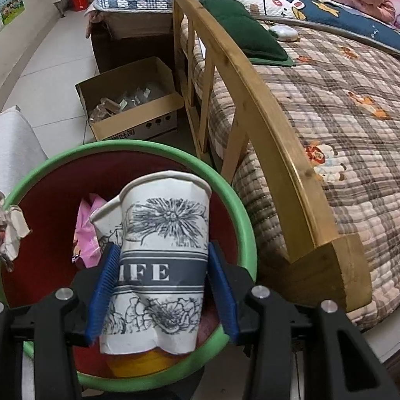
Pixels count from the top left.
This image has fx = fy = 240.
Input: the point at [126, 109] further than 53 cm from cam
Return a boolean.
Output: True
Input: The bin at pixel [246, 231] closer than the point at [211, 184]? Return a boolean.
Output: True
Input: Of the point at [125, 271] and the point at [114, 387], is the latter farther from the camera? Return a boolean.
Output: True
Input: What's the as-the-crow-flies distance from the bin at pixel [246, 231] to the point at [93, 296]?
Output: About 13.4 cm.
